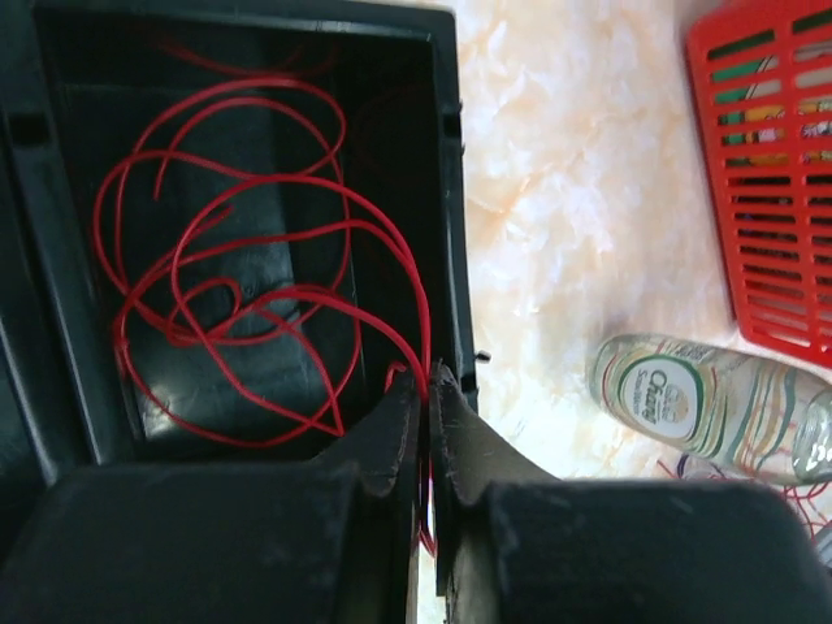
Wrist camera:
Is the right half of the image free of the part of the black bin at column 91, row 70? yes
Someone sees this photo reflected in a mirror. Which half, left or right, should they look at to find the part of the red basket at column 758, row 52? left
